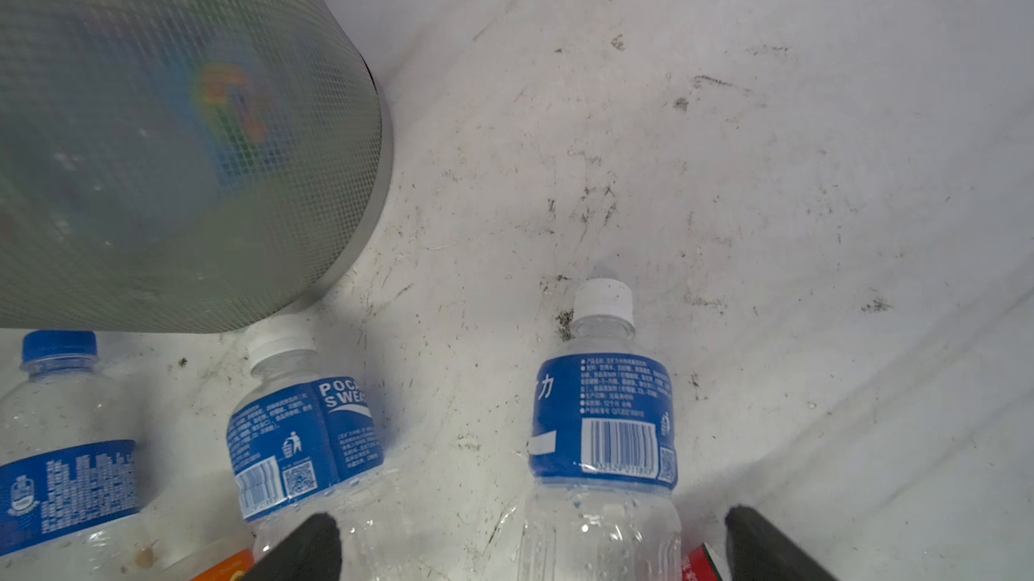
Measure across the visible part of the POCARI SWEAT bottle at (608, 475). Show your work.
True size ≈ 5.6 cm
Edges: (533, 475), (676, 475)
Size in pixels = 676 - 533 = 143 px
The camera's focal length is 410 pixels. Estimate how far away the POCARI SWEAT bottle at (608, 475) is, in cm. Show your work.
Distance from the camera = focal length × true size / size in pixels = 410 × 5.6 / 143 = 16.1 cm
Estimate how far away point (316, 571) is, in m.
0.09
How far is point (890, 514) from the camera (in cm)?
19.3
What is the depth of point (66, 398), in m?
0.23
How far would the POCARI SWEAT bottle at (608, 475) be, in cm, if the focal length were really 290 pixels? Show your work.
Distance from the camera = focal length × true size / size in pixels = 290 × 5.6 / 143 = 11.4 cm
